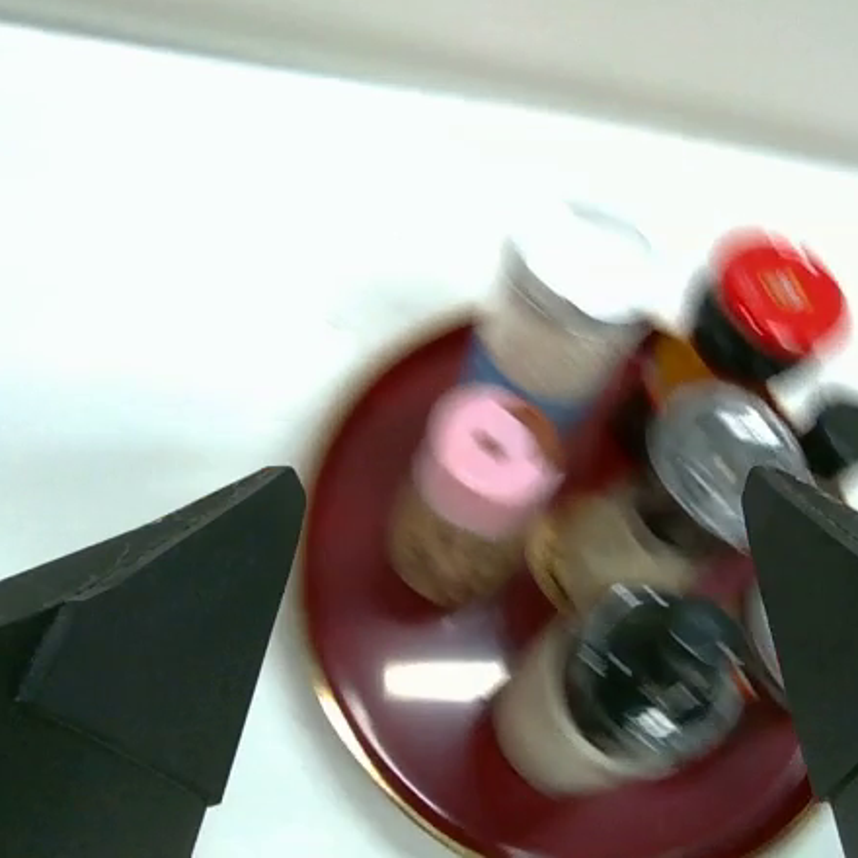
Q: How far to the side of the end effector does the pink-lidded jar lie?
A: 0.6 inches to the left.
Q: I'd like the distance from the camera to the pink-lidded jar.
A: The depth is 11.2 inches.
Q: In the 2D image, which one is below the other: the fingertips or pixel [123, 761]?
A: Pixel [123, 761] appears below the fingertips in the 2D image.
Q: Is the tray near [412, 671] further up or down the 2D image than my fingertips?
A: The tray near [412, 671] is further down in the 2D image.
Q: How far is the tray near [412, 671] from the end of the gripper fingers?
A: The tray is 8.9 inches away.
